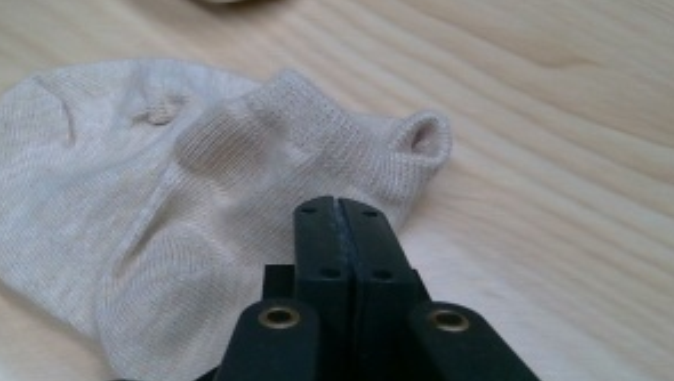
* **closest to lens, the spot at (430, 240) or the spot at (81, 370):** spot at (81, 370)
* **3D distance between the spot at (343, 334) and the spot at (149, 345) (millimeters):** 38
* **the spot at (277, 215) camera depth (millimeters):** 104
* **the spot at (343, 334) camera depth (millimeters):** 74
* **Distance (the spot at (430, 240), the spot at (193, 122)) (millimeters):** 64
